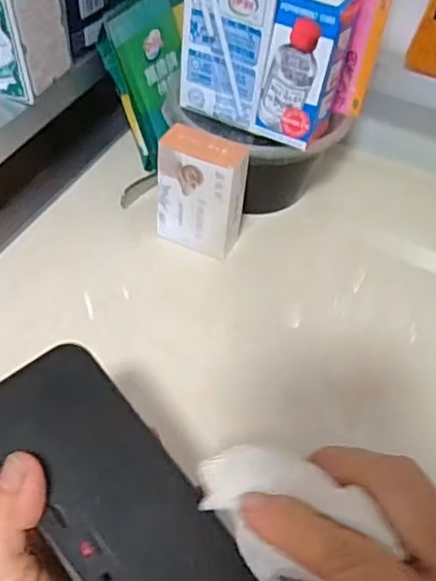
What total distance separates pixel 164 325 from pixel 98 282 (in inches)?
2.44

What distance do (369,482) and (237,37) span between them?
1.030 ft

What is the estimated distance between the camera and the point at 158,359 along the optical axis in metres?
0.418

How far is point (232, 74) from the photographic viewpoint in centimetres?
44.5

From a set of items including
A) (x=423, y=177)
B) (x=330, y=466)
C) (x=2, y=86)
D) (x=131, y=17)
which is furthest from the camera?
(x=423, y=177)

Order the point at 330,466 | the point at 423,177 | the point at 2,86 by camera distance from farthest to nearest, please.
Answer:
1. the point at 423,177
2. the point at 2,86
3. the point at 330,466

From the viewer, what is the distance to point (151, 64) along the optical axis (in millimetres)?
509

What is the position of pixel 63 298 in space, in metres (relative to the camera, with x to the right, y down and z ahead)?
(-0.110, 0.006, 0.445)

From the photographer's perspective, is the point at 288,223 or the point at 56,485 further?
the point at 288,223

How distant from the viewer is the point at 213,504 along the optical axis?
0.239 metres

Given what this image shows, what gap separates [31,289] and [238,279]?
15.4cm

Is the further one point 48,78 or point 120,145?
point 120,145

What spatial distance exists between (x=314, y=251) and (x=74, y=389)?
28.6 cm

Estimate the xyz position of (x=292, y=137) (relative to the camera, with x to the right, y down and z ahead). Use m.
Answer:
(0.052, -0.107, 0.449)

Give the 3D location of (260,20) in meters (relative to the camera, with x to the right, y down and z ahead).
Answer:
(0.027, -0.171, 0.412)

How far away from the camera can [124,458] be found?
26.3 cm

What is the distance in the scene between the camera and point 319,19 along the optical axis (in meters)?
0.400

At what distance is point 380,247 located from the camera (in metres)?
0.513

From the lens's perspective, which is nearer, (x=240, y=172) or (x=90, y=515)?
(x=90, y=515)

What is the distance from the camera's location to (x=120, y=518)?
0.830 ft

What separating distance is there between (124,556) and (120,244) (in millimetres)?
278

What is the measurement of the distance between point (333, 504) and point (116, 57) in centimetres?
38.3

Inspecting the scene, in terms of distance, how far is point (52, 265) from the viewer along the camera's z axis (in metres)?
0.464
